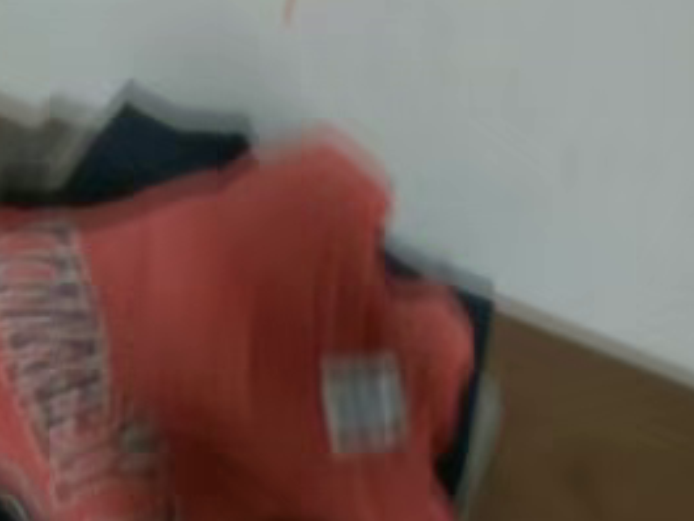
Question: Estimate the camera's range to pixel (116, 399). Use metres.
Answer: 0.349 metres

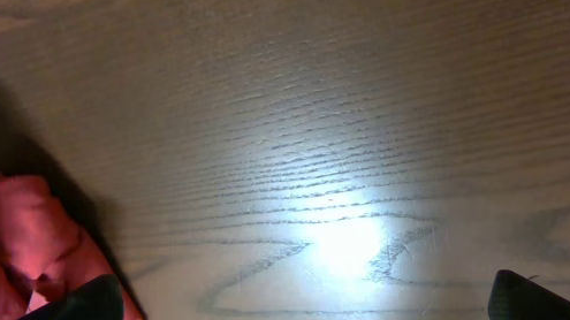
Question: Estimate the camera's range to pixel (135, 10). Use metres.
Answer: 0.220 metres

